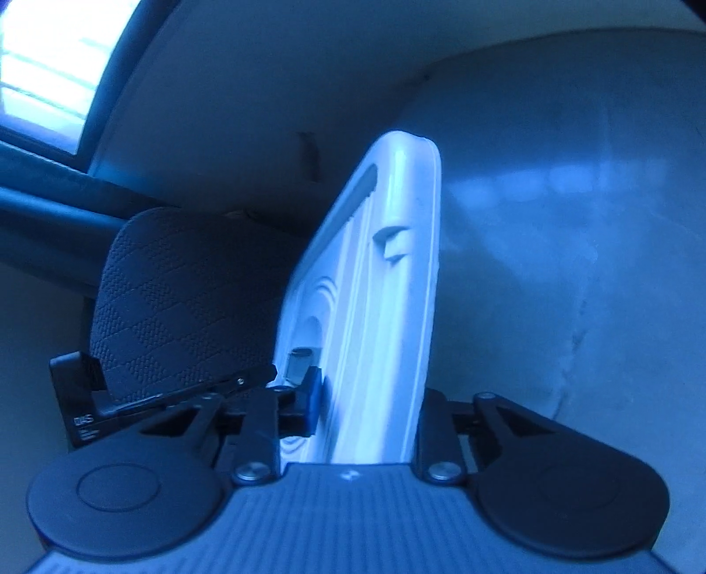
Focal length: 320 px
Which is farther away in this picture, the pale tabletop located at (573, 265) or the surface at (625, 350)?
pale tabletop located at (573, 265)
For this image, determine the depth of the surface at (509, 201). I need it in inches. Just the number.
8.5
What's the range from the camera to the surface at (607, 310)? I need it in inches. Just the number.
5.9
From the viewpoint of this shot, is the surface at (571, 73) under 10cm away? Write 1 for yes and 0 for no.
0
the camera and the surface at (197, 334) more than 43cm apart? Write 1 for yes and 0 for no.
1
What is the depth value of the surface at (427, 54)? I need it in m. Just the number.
0.304
